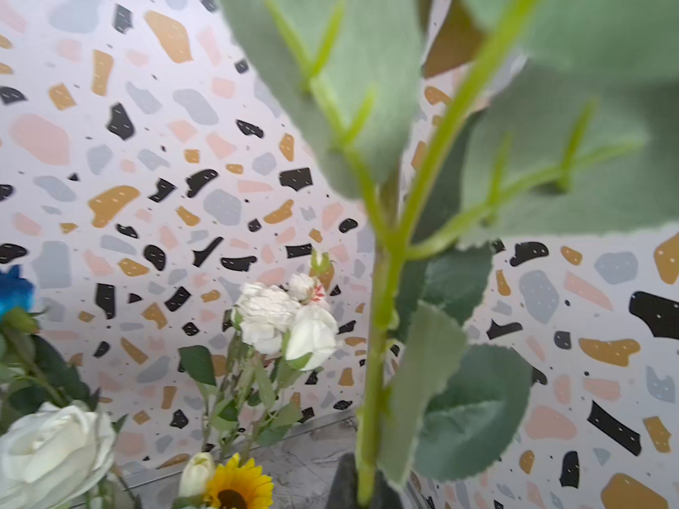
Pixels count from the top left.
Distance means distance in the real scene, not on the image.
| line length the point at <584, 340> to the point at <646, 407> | 0.077 meters |
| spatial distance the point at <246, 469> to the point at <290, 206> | 0.388 meters |
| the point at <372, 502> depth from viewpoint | 0.073 meters |
